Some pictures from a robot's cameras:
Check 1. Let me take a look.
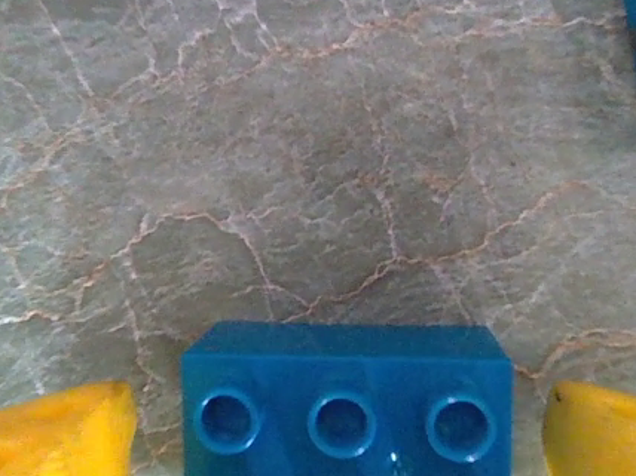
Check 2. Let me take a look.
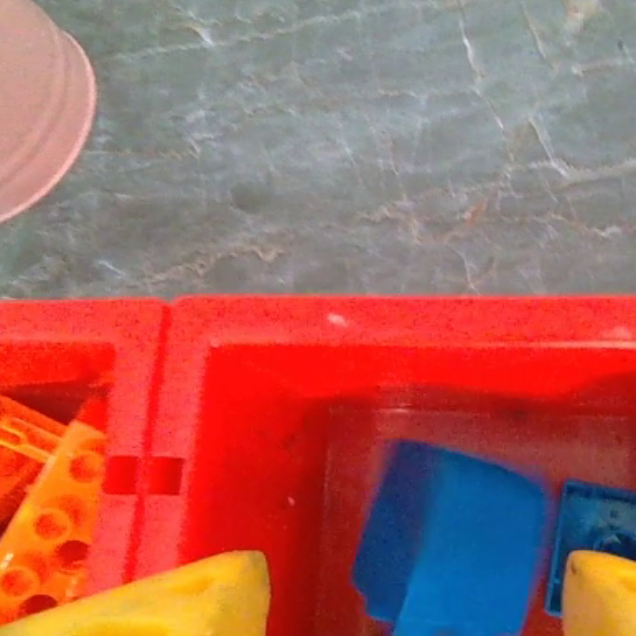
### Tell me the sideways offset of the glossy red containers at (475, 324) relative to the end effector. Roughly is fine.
Right: 1cm.

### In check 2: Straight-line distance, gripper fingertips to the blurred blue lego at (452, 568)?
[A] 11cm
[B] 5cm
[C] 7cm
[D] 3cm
B

